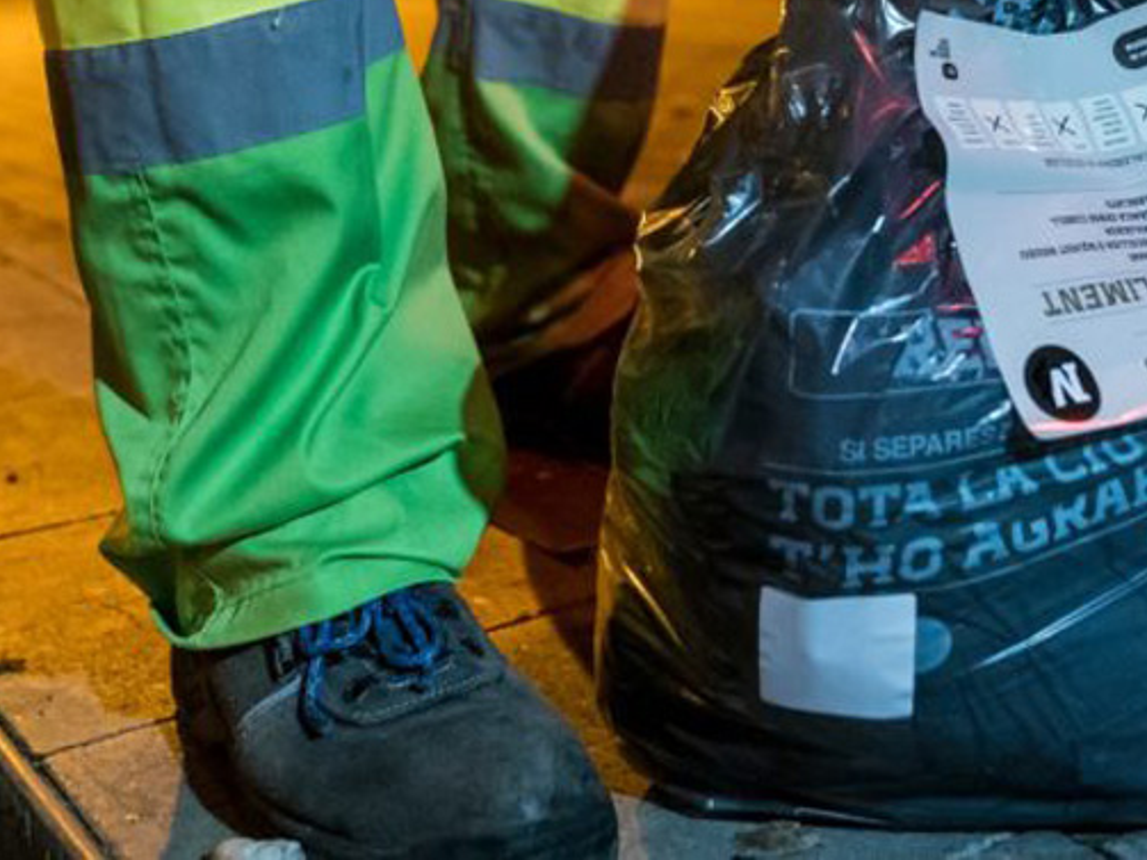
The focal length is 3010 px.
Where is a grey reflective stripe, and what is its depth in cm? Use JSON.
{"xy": [224, 80], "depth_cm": 172.5}
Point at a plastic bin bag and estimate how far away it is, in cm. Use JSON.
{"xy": [920, 452], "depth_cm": 166.3}
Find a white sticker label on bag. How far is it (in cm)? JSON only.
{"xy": [1123, 217], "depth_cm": 172.8}
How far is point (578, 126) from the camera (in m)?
2.377
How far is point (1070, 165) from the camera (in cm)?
173.9
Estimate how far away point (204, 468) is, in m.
1.739
